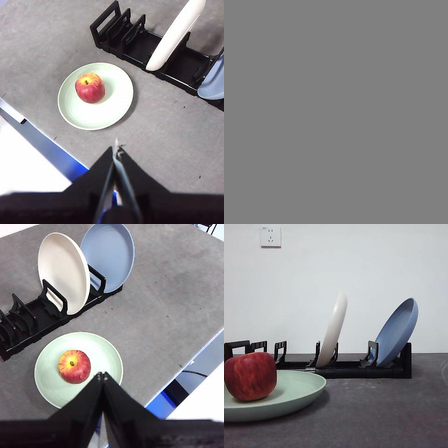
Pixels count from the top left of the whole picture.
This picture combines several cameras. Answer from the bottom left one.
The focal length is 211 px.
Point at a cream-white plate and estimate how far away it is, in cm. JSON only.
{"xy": [63, 273], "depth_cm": 56.5}
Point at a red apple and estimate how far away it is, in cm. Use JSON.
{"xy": [74, 365], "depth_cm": 45.3}
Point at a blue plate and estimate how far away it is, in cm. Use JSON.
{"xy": [108, 254], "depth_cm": 62.3}
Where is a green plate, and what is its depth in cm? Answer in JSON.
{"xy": [99, 356], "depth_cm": 52.9}
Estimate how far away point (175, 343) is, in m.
0.57
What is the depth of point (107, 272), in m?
0.63
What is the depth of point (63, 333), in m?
0.57
